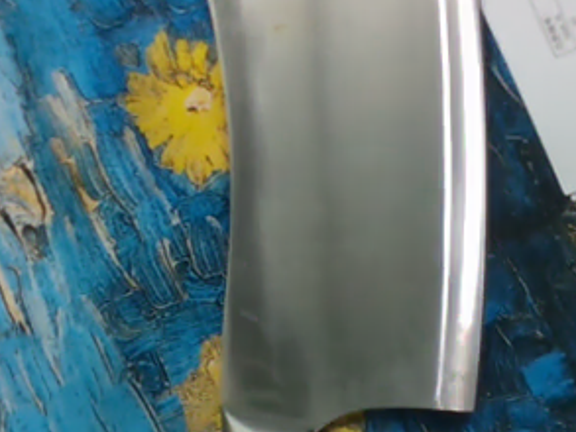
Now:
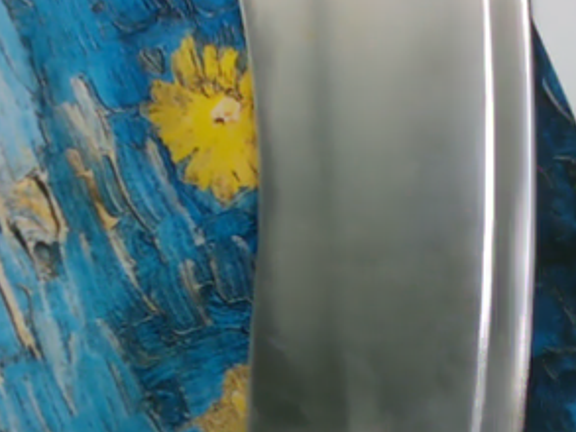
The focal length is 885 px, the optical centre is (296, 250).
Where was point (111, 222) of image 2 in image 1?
[92, 205]
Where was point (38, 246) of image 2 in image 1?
[26, 229]
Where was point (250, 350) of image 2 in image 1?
[225, 322]
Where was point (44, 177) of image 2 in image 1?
[30, 165]
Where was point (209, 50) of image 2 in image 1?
[181, 43]
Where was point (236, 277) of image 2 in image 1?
[211, 254]
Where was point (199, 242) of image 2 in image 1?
[175, 222]
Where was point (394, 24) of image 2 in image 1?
[351, 16]
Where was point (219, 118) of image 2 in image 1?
[192, 107]
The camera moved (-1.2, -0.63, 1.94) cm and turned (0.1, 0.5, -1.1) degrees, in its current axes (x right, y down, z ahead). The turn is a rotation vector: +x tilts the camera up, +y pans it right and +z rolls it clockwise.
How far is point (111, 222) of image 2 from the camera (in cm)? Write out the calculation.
Match in image 1: (92, 205)
Lens distortion: small
Without the rotation = (92, 205) rotated by (-0.1, -0.5, 1.1) degrees = (85, 202)
Disparity in x = 85 - 111 = -26 px
Pixels from centre = 85 - 296 = -211 px
Depth = (focal length · move right - pixels from centre · move ahead) / disparity = (885 · (-1.2) - (-211) · 1.94) / (-26) = (-1062 - (-409.34)) / (-26) = -652.66 / (-26) = 25.1 cm
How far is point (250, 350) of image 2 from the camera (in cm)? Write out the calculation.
Match in image 1: (225, 322)
Lens distortion: small
Without the rotation = (225, 322) rotated by (-0.1, -0.5, 1.1) degrees = (216, 322)
Disparity in x = 216 - 250 = -34 px
Pixels from centre = 216 - 296 = -80 px
Depth = (focal length · move right - pixels from centre · move ahead) / disparity = (885 · (-1.2) - (-80) · 1.94) / (-34) = (-1062 - (-155.2)) / (-34) = -906.8 / (-34) = 26.7 cm
